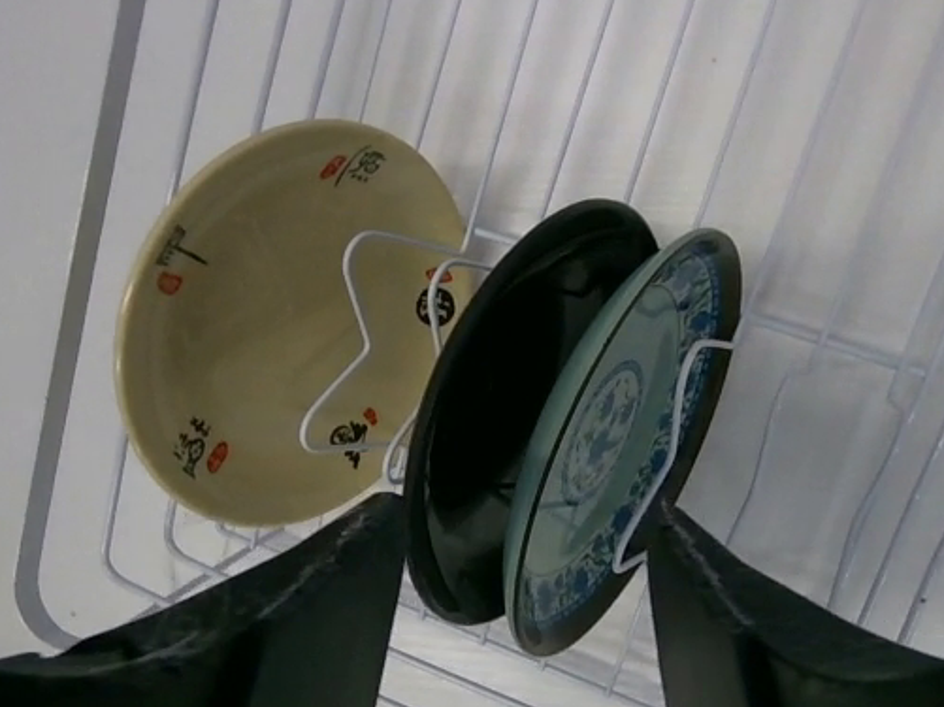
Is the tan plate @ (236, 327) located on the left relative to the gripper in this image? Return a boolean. True
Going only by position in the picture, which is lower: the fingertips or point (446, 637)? Point (446, 637)
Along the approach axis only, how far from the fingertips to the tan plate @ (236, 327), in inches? 4.0 inches
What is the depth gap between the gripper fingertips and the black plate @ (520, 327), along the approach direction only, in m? 0.070 metres
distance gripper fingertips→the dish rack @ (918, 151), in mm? 235 millimetres
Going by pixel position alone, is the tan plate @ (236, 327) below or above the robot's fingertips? Above
